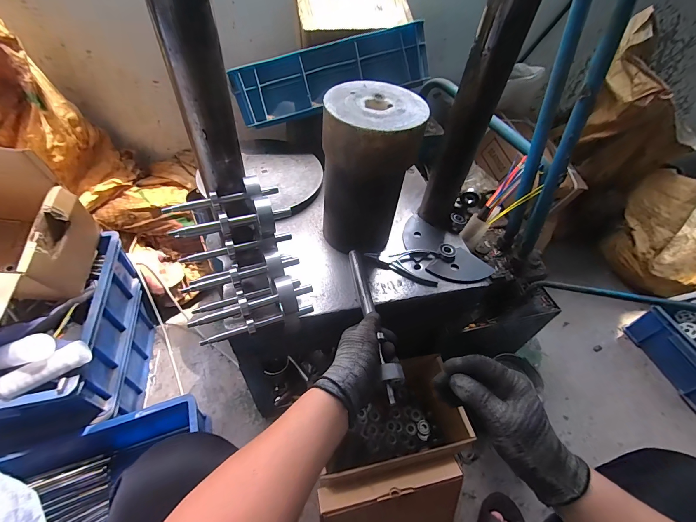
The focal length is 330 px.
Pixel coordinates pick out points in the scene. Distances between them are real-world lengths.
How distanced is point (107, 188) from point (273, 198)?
58.1 cm

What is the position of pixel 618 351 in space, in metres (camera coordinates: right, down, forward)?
(0.871, 0.293, 1.050)

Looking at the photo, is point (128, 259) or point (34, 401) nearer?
point (34, 401)

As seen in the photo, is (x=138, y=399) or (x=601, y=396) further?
(x=601, y=396)

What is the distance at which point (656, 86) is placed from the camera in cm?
83.0

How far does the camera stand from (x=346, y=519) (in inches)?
28.15

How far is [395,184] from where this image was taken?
53.7 cm

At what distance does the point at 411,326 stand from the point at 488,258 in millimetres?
243

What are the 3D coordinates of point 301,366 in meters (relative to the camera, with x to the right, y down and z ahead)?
(-0.124, 0.281, 0.868)

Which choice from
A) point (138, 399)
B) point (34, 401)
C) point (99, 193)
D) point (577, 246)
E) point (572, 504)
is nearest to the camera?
point (572, 504)

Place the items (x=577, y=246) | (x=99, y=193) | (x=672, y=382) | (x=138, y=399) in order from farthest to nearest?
(x=577, y=246) → (x=672, y=382) → (x=99, y=193) → (x=138, y=399)

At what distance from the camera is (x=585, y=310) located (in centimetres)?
114.1

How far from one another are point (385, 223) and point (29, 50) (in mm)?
988

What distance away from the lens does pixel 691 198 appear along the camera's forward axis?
965 millimetres

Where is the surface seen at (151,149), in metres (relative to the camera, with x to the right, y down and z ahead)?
(-0.618, -0.352, 1.025)

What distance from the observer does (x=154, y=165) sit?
1008mm

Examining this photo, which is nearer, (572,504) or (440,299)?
(572,504)

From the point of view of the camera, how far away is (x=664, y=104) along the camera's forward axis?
0.847 metres

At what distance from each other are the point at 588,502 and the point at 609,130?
1046mm

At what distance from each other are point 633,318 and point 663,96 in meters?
0.682

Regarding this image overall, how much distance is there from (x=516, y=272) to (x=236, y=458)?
673mm

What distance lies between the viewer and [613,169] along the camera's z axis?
110.5 centimetres

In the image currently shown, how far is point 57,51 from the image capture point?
81.5 centimetres
